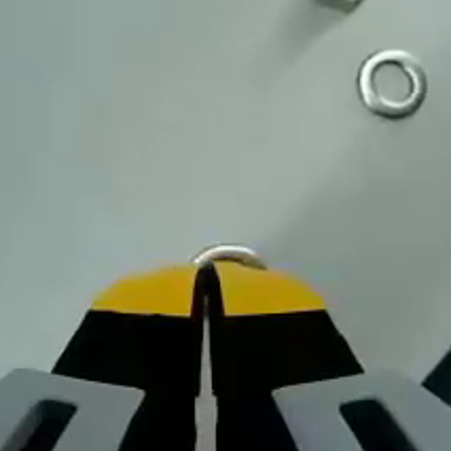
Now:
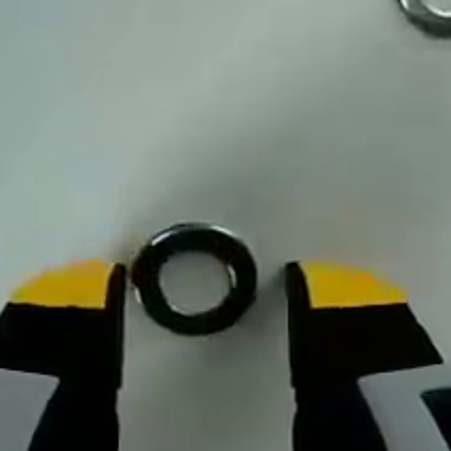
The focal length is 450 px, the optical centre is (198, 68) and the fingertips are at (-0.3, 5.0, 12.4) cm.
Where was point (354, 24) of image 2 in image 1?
[326, 121]
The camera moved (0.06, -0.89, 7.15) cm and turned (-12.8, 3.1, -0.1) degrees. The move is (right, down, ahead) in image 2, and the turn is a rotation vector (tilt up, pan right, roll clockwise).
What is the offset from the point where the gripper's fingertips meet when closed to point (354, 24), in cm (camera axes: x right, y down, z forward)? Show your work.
Same point in image 1: (326, 121)
Lens distortion: small
Corrected for the turn = (326, 121) rotated by (12.8, -3.1, 0.1) degrees = (300, 20)
Shift in x = 300 - 354 = -54 px
Pixels from centre = 300 - 198 = 102 px
Depth = (focal length * move right - pixels from centre * move ahead) / shift = (450 * 0.06 - 102 * 7.15) / (-54) = (27 - 729.3) / (-54) = -702.3 / (-54) = 13.0 cm
Right of the camera ~ 4.7 cm
Down from the camera ~ -1.3 cm
From the fingertips = (right, down, depth) - fingertips = (4.7, -1.3, 13.0) - (-0.3, 5.0, 12.4) = (5.0, -6.3, 0.6) cm
Between the fingers? no
